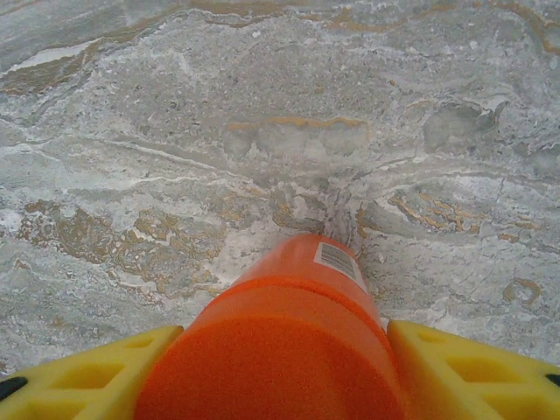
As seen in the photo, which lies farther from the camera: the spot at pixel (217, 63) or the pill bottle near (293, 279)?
The spot at pixel (217, 63)
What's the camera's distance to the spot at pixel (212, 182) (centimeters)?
About 17.2 cm
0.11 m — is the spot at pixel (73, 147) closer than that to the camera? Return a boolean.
False
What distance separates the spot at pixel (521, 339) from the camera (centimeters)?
About 15.0 cm
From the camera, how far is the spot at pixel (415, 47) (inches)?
About 6.0 in
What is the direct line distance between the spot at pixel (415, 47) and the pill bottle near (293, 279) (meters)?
About 0.129 m
